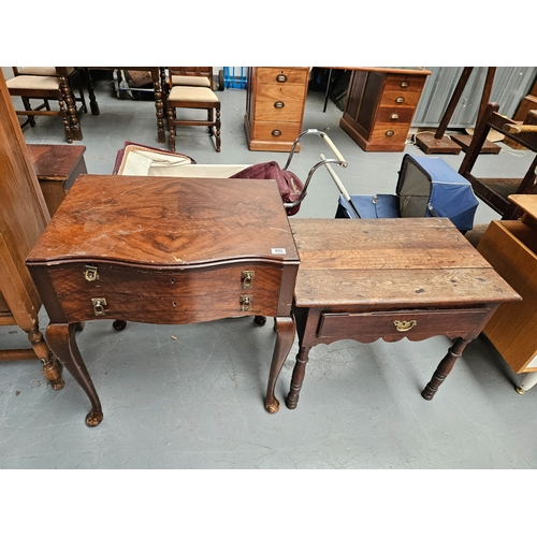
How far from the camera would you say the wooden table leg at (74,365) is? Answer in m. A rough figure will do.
1.42 meters
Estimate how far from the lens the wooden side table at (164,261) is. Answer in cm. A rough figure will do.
120 centimeters
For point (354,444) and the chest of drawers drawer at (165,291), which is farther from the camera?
point (354,444)
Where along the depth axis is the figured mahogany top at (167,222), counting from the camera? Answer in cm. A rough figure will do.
132 centimeters
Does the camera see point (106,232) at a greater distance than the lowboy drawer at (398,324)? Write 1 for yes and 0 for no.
0
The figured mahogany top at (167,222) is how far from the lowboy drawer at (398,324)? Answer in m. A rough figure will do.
0.73 meters
